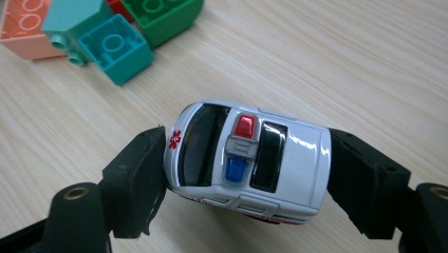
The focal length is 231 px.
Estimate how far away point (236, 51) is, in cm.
16.6
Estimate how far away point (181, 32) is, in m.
0.17
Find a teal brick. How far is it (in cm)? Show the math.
Pixel: (113, 48)
Endpoints: (96, 63), (139, 33)
Size in the image = sqrt((139 - 96)^2 + (63 - 33)^2) = 52 px
True size ≈ 3.2 cm
Distance from the camera = focal length * true size / size in the image = 231 * 3.2 / 52 = 14.2 cm
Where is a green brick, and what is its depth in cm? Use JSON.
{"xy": [163, 16], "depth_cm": 14.6}
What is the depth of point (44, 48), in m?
0.15
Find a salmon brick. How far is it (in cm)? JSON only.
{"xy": [26, 29], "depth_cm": 14.8}
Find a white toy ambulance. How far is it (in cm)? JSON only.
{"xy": [248, 160], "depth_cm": 6.5}
